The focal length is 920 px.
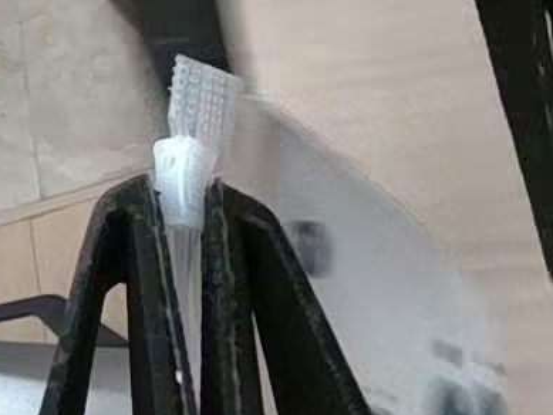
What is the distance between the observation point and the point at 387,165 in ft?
1.02

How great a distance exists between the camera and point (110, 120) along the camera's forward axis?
132.1cm

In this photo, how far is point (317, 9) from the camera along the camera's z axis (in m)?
0.34

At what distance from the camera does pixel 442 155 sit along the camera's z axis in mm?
308

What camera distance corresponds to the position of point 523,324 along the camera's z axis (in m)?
0.28
